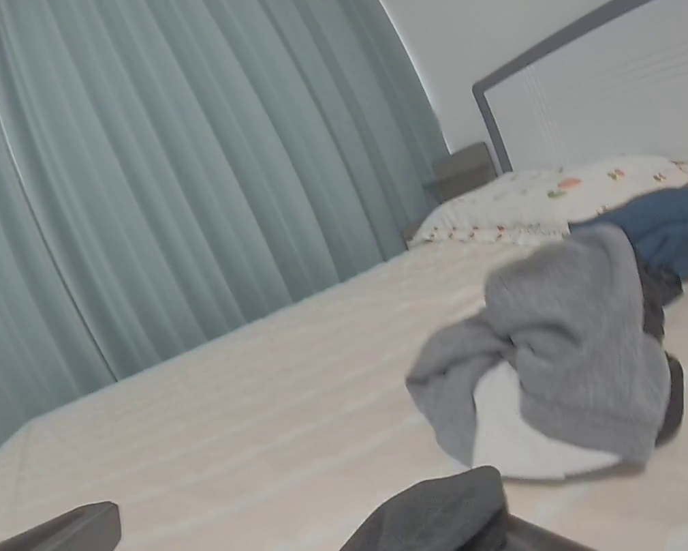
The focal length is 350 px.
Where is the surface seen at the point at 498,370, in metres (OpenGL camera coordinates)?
(0.124, -0.071, -0.268)

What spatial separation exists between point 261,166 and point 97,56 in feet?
2.738

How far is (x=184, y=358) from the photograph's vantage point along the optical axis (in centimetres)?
92.0

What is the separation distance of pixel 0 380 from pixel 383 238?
1775 millimetres

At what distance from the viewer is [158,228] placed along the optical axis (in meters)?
1.208

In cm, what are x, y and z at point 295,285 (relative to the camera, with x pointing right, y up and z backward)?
(-18.6, -3.8, -138.1)

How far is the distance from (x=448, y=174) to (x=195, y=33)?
1181mm

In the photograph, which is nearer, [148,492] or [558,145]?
[148,492]

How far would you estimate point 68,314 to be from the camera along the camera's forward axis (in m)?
1.096

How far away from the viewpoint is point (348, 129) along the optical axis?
4.772 ft

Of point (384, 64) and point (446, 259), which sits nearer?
point (446, 259)

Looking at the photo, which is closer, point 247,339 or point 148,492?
point 148,492

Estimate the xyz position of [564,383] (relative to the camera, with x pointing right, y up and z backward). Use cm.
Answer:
(13.1, -5.7, -18.9)

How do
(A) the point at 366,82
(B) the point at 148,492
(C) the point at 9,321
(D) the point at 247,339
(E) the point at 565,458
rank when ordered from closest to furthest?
(E) the point at 565,458, (B) the point at 148,492, (D) the point at 247,339, (C) the point at 9,321, (A) the point at 366,82

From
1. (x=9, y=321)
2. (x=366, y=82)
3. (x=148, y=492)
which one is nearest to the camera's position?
(x=148, y=492)

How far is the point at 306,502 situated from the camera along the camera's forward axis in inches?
9.73

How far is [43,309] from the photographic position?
3.479 feet

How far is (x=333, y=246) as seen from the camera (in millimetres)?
1427

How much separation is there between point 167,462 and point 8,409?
138.7 cm

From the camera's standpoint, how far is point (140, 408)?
61.5 cm

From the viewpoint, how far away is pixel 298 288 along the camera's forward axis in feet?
4.545

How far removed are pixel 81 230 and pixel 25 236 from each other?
0.252 meters

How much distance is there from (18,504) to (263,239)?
3.735 feet
